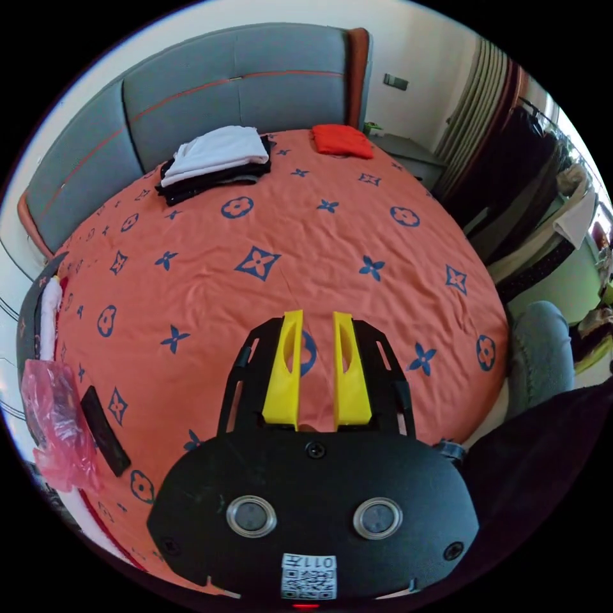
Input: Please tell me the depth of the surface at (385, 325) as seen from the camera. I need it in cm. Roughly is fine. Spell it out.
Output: twenty-three centimetres
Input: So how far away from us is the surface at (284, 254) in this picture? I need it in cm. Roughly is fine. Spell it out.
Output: twenty-seven centimetres
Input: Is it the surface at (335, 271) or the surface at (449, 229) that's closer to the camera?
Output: the surface at (335, 271)
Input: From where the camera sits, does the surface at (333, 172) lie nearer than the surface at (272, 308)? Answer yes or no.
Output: no
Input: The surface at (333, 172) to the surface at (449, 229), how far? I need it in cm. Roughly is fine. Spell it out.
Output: thirty-one centimetres
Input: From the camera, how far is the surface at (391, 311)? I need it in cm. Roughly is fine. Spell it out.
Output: twenty-four centimetres
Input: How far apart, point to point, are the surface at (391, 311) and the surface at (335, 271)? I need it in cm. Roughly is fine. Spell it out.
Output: ten centimetres
